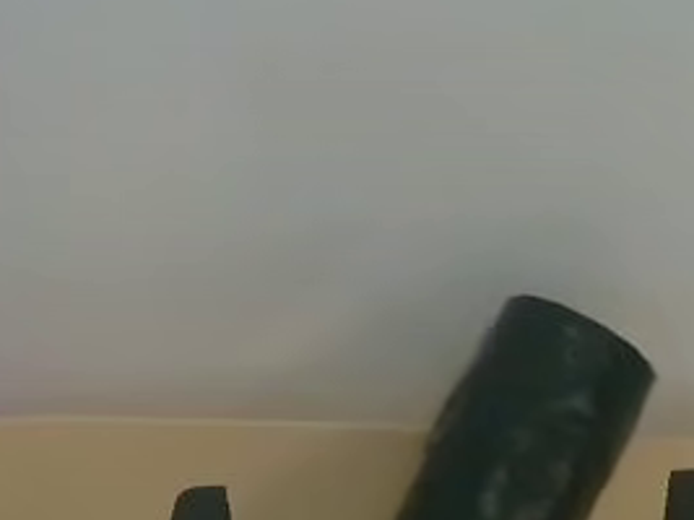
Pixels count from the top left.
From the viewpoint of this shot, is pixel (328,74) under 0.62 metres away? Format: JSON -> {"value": true}
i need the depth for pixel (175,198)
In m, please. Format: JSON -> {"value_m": 0.301}
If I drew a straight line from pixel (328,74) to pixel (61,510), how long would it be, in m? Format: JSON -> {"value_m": 0.157}
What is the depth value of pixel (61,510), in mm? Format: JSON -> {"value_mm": 316}
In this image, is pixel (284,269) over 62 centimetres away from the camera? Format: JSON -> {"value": false}
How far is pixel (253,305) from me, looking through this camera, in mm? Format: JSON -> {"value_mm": 320}
